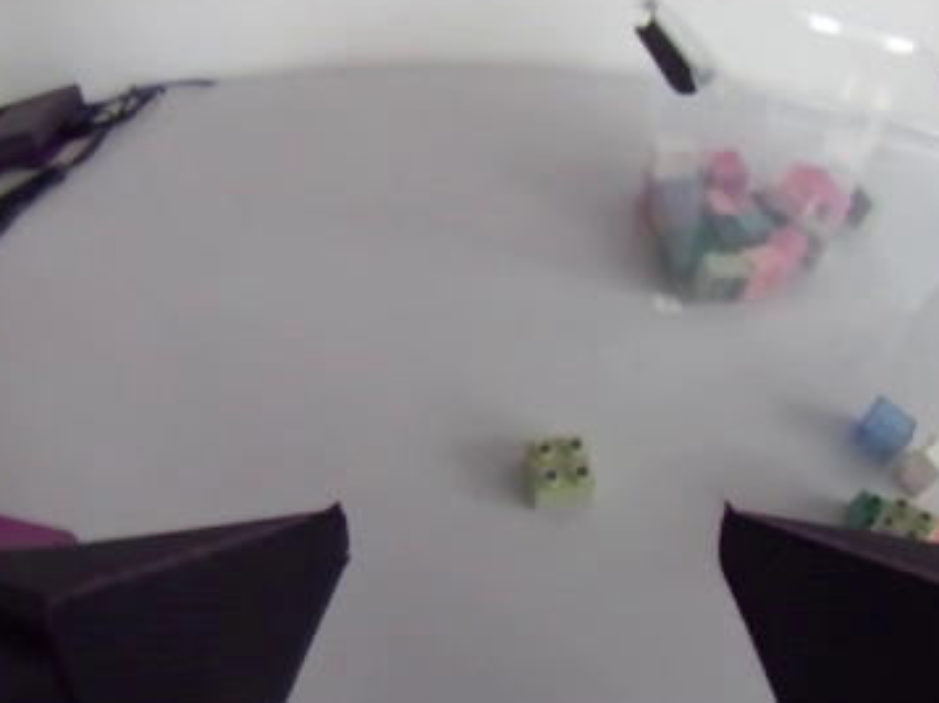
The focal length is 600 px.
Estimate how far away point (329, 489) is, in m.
0.306
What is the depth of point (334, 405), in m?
0.338
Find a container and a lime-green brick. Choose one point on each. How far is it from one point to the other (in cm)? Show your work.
Container: at (832, 161), depth ≈ 29.1 cm
Lime-green brick: at (559, 455), depth ≈ 30.4 cm
Gap across the image ≈ 22.5 cm
Depth gap = 30.4 - 29.1 = 1.3 cm
Total distance = √(gap across the image² + depth gap²) = √(22.5² + 1.3²) = 22.5 cm
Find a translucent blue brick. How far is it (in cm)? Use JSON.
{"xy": [885, 428], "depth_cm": 32.0}
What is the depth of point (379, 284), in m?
0.400
